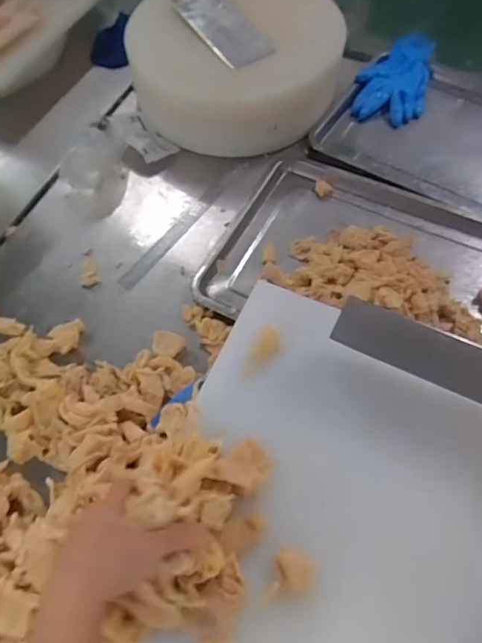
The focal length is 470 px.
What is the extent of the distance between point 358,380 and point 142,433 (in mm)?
261

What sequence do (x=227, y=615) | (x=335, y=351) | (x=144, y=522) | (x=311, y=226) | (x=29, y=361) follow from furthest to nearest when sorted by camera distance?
1. (x=311, y=226)
2. (x=29, y=361)
3. (x=335, y=351)
4. (x=227, y=615)
5. (x=144, y=522)

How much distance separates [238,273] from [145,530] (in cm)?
42.7

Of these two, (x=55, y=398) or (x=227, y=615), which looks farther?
(x=55, y=398)

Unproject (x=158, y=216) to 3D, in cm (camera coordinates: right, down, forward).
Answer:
(-14.3, -18.3, 80.2)

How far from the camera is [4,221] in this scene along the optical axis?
78.5cm

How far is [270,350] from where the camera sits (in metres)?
0.574

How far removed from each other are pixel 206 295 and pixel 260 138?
34.6cm

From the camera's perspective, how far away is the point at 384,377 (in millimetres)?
562

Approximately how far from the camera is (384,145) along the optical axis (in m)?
0.892

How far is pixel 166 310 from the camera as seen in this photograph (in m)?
0.724

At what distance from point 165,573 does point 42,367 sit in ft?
1.191

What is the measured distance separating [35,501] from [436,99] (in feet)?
3.410

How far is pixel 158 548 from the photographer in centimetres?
39.4

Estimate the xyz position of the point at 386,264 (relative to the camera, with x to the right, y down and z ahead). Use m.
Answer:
(0.215, -0.085, 0.702)

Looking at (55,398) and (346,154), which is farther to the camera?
(346,154)

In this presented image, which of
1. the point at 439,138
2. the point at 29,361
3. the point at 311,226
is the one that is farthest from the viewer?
the point at 439,138

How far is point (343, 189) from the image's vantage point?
819 mm

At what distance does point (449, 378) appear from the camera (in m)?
0.523

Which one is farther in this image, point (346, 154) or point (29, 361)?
point (346, 154)

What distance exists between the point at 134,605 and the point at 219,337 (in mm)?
363

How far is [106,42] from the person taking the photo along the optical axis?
3.396 ft

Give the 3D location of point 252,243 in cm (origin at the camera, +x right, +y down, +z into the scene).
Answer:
(1.8, -13.0, 76.8)
